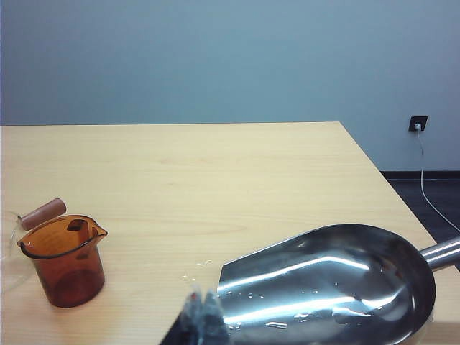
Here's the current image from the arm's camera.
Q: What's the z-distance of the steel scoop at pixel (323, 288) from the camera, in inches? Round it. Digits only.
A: 11
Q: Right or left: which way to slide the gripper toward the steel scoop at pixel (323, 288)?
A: right
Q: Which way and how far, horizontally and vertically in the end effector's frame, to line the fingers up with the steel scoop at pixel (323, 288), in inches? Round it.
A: right: 3, then down: 6
